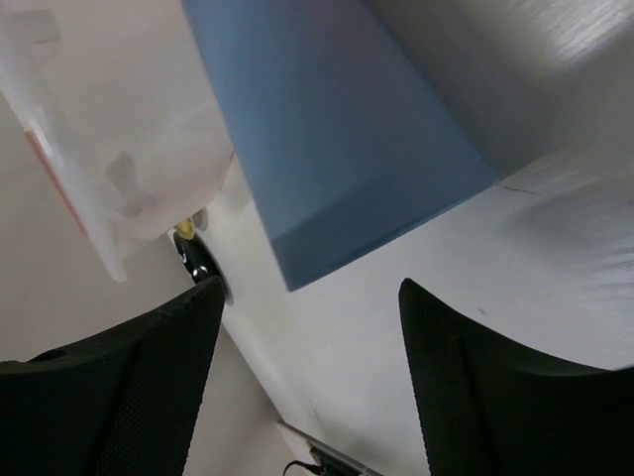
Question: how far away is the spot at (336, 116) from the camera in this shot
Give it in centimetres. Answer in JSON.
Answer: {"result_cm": 11.6}

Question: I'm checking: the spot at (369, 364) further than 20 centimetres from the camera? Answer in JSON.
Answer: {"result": true}

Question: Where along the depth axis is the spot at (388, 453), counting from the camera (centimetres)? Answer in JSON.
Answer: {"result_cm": 39.3}

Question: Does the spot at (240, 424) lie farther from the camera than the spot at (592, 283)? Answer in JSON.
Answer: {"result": true}

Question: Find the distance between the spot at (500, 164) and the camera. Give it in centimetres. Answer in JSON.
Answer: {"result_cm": 14.5}

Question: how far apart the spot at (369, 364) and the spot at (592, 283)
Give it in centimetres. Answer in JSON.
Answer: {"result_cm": 21.6}

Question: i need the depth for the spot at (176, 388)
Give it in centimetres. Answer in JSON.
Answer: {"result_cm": 10.5}

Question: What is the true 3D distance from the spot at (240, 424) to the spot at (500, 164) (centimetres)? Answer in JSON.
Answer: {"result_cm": 82.7}

